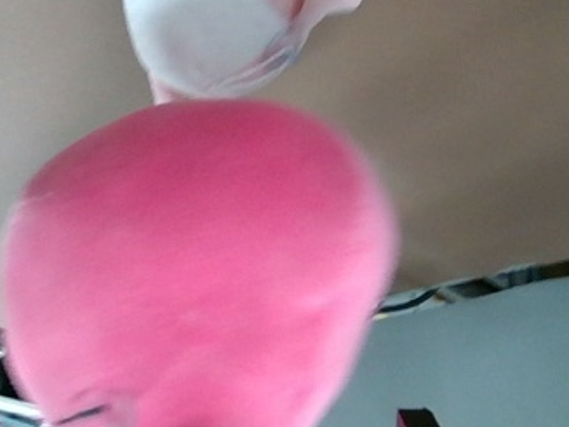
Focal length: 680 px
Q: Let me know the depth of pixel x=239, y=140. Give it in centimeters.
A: About 26.1 cm.
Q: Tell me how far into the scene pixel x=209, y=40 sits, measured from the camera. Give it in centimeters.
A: 34.5 cm.
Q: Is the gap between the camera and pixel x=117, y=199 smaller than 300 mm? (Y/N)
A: Y
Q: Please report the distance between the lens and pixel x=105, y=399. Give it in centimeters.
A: Close to 24.0 cm.
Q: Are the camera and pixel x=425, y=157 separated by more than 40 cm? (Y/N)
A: Y
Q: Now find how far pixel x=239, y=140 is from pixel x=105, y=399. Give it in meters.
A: ~0.108 m
